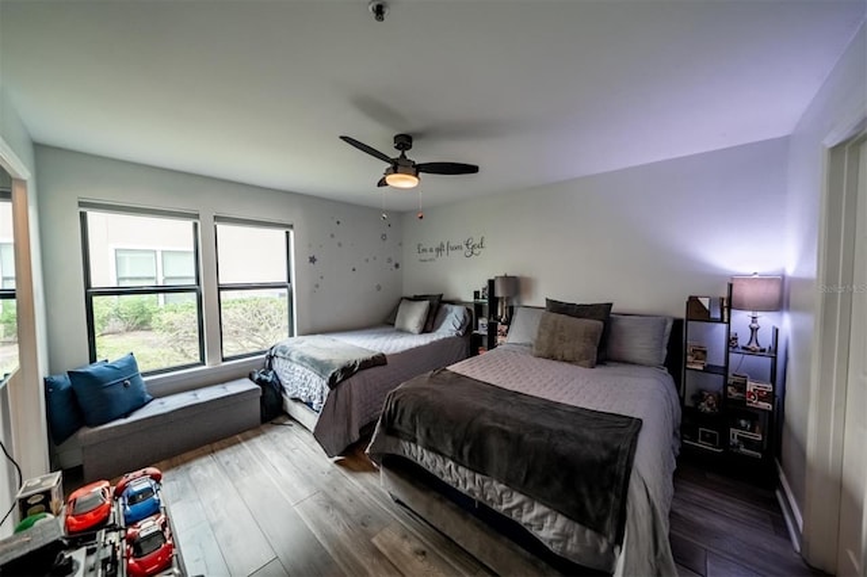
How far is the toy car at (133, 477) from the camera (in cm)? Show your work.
Endpoints: (114, 488), (161, 472)
True size ≈ 24.0 cm
Size in the image = √((161 - 114)² + (488 - 472)²) = 50 px
Focal length ≈ 310 px
Distance from the camera = focal length × true size / size in the image = 310 × 24.0 / 50 = 148.8 cm
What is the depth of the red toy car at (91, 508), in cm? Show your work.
Endpoints: (108, 481), (66, 535)
True size ≈ 26.6 cm
Size in the image = √((108 - 66)² + (535 - 481)²) = 68 px
Distance from the camera = focal length × true size / size in the image = 310 × 26.6 / 68 = 121.3 cm
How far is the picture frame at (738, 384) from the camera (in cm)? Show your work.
Endpoints: (737, 373), (737, 399)
True size ≈ 18.7 cm
Size in the image = 399 - 373 = 26 px
Distance from the camera = focal length × true size / size in the image = 310 × 18.7 / 26 = 223.0 cm
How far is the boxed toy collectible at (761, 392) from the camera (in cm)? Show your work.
Endpoints: (760, 381), (760, 409)
True size ≈ 18.5 cm
Size in the image = 409 - 381 = 28 px
Distance from the camera = focal length × true size / size in the image = 310 × 18.5 / 28 = 204.8 cm
